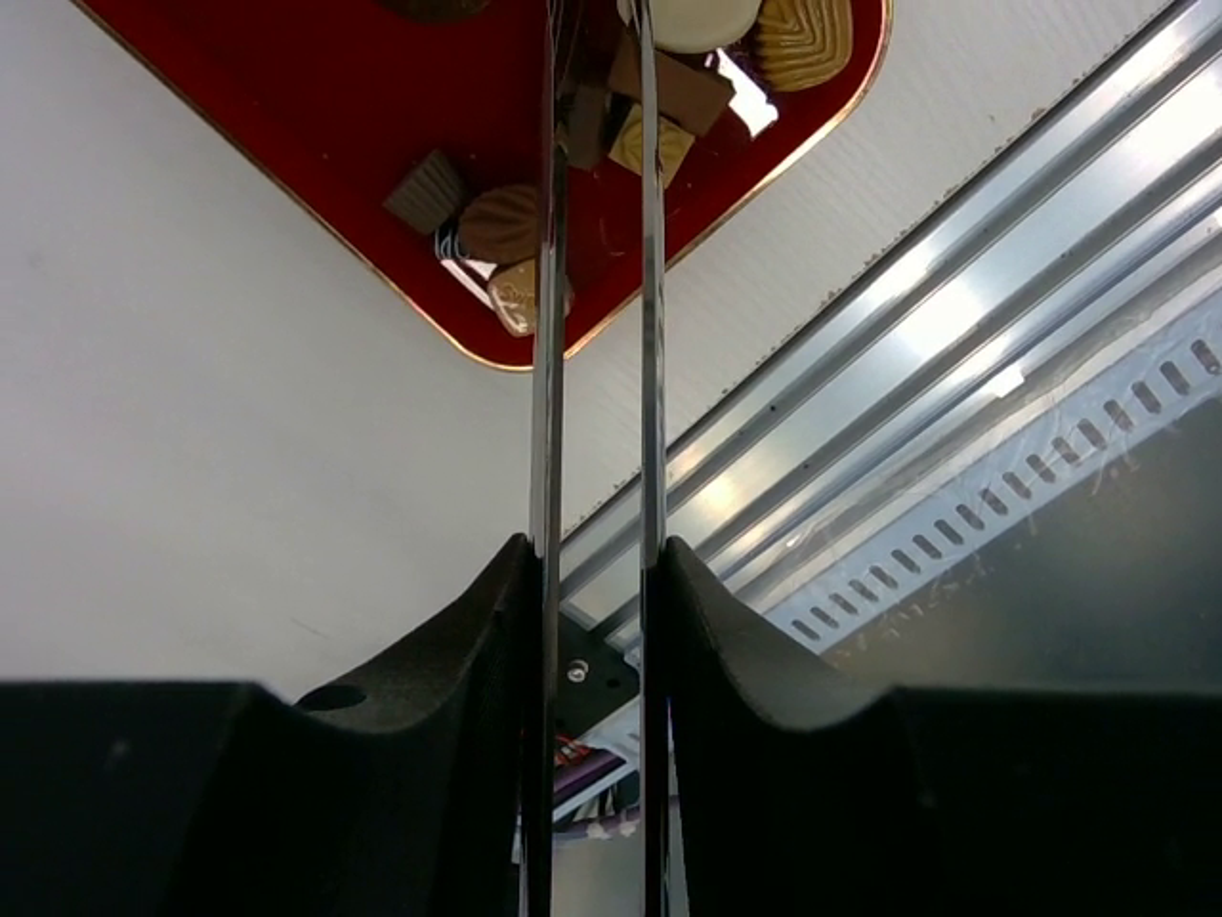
I'd like to know the width of the chocolate located at (430, 195). Report lengths in m.
0.022 m

